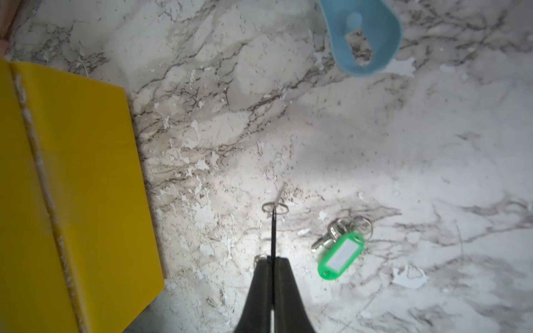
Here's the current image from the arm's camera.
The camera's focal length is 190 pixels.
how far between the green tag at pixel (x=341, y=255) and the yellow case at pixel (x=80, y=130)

Close to 228 millimetres.

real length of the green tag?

49 millimetres, roughly.

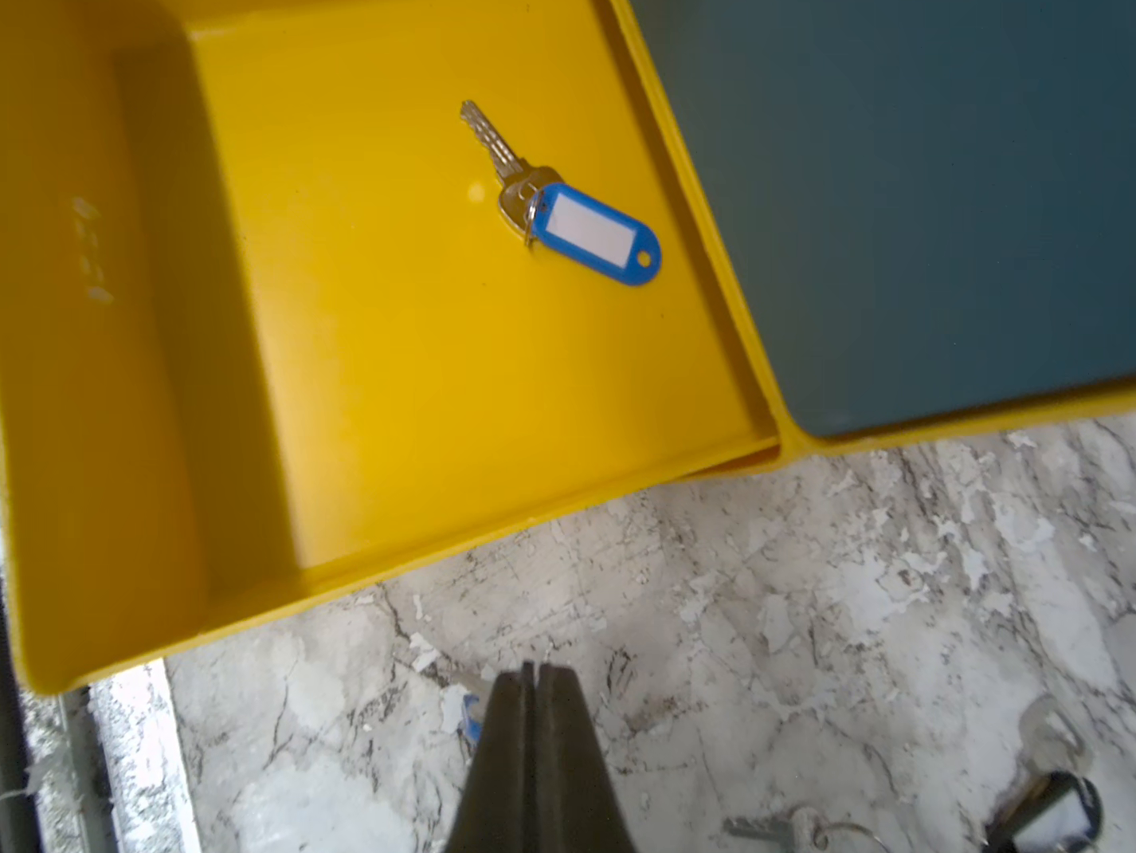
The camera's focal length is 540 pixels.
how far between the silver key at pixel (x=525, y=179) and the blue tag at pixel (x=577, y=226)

Close to 24 millimetres.

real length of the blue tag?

48 millimetres, roughly.

